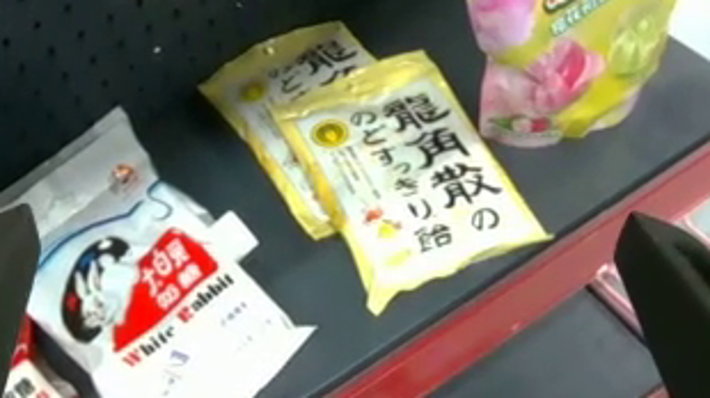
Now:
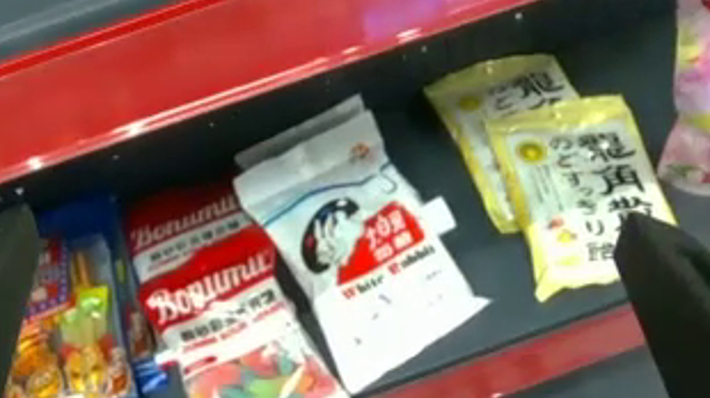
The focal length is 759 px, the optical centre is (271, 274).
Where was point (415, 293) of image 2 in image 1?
[218, 340]
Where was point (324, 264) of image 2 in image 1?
[93, 328]
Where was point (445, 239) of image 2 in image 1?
[245, 263]
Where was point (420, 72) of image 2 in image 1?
[186, 65]
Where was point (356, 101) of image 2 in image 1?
[117, 115]
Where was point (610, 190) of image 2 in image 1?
[430, 162]
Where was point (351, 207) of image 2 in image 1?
[118, 246]
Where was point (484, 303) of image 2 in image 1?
[308, 332]
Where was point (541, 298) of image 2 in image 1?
[376, 310]
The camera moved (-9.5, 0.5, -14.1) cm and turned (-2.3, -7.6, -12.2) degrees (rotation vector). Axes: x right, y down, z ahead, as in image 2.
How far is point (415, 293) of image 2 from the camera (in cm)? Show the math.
In image 1: (218, 340)
Lens distortion: small
Corrected for the turn = (218, 340) rotated by (2.3, 7.6, 12.2) degrees = (309, 308)
Disparity in x = 309 - 415 = -106 px
Pixels from centre = 309 - 271 = 38 px
Depth = (focal length × move right - pixels from centre × move ahead) / disparity = (759 × (-9.5) - 38 × (-14.1)) / (-106) = (-7210.5 - (-535.8)) / (-106) = -6674.7 / (-106) = 63.0 cm
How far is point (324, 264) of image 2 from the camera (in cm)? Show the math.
In image 1: (93, 328)
Lens distortion: small
Corrected for the turn = (93, 328) rotated by (2.3, 7.6, 12.2) degrees = (192, 269)
Disparity in x = 192 - 324 = -132 px
Pixels from centre = 192 - 271 = -79 px
Depth = (focal length × move right - pixels from centre × move ahead) / disparity = (759 × (-9.5) - (-79) × (-14.1)) / (-132) = (-7210.5 - 1113.9) / (-132) = -8324.4 / (-132) = 63.1 cm
